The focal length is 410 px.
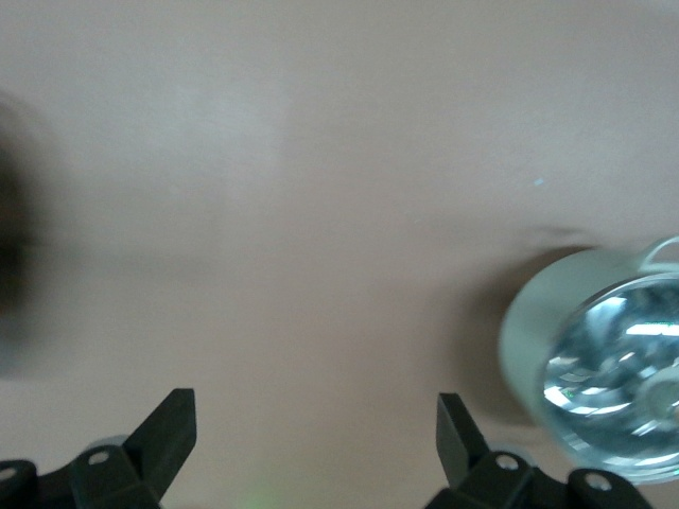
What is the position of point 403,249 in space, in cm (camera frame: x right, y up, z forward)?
(8.1, 1.2, 54.7)

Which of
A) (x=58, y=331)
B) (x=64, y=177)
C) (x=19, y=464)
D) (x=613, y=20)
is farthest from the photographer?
(x=58, y=331)

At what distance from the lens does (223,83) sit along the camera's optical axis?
511 millimetres

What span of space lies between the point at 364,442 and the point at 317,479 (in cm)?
9.8

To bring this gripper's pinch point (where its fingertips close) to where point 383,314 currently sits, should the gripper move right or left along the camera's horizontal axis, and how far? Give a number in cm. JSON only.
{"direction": "right", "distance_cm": 6.6}

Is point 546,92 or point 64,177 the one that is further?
point 64,177

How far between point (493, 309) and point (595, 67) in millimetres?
323

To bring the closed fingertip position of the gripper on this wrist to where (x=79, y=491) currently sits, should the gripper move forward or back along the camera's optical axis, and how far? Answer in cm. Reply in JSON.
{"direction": "back", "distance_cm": 7.3}

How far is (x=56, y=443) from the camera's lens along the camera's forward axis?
63.2 cm

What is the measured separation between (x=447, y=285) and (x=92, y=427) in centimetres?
57.3

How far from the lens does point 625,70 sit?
492 mm

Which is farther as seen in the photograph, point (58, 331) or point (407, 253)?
point (58, 331)

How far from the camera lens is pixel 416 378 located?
0.58 m

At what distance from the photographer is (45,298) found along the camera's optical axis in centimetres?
58.1

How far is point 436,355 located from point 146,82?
0.53m

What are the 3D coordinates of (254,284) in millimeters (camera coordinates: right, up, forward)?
(-122, -35, 564)

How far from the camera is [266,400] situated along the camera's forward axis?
60.1 centimetres

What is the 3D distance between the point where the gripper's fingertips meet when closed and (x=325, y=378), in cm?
43.9

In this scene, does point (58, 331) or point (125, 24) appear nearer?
point (125, 24)

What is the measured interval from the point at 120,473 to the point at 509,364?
0.50 meters

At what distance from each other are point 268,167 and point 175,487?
1.701 ft

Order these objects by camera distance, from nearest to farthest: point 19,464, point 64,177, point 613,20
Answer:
point 19,464, point 613,20, point 64,177

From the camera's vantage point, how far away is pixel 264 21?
494 millimetres

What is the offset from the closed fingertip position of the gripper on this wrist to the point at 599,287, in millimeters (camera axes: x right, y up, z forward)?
(272, 33, 251)

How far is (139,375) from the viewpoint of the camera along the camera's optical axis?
60.1cm

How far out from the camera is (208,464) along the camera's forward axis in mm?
629

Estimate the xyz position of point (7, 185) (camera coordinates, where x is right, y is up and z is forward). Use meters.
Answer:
(-0.450, 0.100, 0.548)
